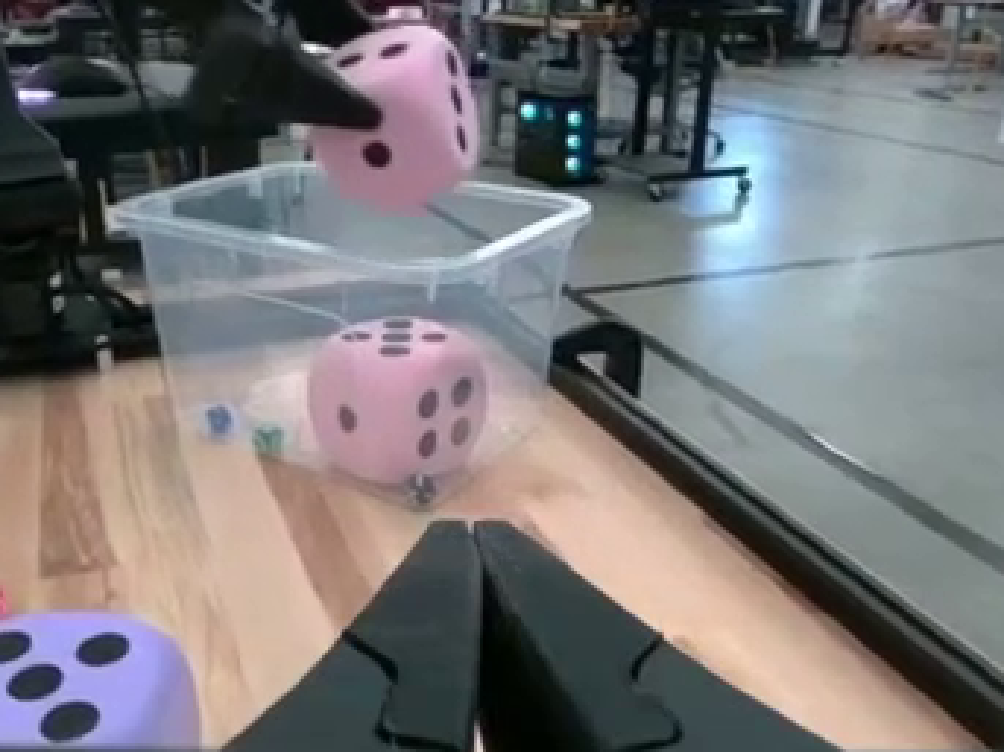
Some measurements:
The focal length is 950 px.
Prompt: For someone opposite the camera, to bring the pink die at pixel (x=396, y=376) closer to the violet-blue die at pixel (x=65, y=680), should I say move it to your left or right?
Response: right

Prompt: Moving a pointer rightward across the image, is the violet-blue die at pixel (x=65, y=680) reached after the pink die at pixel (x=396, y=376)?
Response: no

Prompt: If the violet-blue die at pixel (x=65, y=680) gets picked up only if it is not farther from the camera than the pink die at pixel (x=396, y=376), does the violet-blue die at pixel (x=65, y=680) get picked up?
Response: yes

